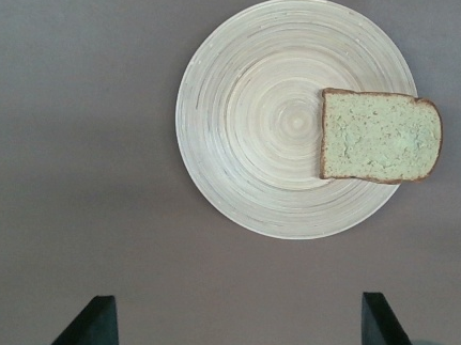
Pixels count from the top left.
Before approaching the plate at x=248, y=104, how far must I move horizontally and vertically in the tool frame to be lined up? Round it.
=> Left by 1cm, up by 8cm
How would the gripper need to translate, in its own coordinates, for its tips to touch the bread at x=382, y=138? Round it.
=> Right by 15cm, up by 4cm, forward by 34cm
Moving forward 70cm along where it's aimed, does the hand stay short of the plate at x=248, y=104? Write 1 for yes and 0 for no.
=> 0
